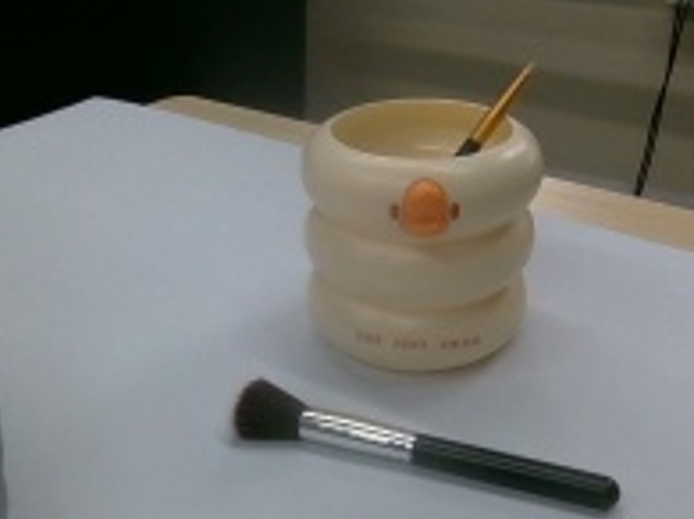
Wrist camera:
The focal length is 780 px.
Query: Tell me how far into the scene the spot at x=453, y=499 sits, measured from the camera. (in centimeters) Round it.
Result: 28
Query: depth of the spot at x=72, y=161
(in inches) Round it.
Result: 23
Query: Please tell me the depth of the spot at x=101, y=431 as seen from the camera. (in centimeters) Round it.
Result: 31
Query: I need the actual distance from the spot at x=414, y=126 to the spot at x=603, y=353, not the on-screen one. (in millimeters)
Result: 138
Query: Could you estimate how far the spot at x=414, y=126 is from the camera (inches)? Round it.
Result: 15
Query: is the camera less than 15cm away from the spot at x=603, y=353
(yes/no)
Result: No.
